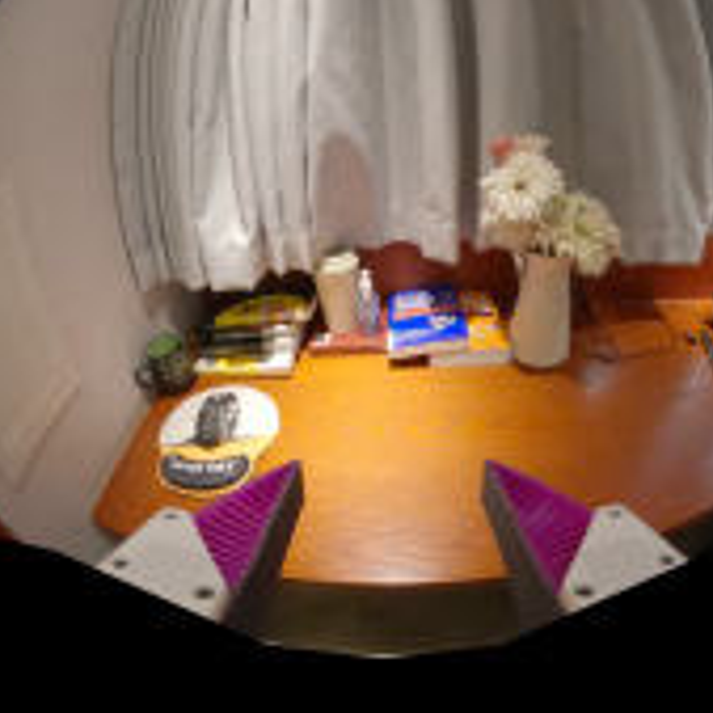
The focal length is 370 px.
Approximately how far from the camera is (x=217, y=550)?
9.0cm

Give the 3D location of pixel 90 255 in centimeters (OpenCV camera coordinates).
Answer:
(-46.7, -16.0, 49.5)

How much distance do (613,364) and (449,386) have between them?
1.100 feet

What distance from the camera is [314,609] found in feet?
3.246

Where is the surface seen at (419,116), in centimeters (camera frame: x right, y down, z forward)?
(9.5, -37.8, 48.8)

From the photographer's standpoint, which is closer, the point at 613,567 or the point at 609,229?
the point at 613,567

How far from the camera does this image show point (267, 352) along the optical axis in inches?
28.11

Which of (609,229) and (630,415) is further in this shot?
(630,415)

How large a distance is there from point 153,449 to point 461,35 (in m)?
0.902

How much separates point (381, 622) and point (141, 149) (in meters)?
1.370

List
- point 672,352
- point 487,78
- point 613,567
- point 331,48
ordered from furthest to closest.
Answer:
1. point 672,352
2. point 487,78
3. point 331,48
4. point 613,567

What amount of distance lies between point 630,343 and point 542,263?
0.325m

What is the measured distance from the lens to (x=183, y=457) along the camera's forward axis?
1.801ft

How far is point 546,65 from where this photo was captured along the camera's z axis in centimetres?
46.3

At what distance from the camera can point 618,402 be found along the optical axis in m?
0.509

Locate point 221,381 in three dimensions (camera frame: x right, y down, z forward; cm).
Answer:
(-27.1, 5.4, 70.8)

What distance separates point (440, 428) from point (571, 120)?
651 mm

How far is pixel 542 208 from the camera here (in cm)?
41.3

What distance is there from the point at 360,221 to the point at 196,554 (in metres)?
0.651

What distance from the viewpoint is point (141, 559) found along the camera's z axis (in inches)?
2.97

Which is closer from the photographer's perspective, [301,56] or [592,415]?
[301,56]

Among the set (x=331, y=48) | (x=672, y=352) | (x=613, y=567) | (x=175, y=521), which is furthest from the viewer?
(x=672, y=352)

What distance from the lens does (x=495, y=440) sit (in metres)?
0.510
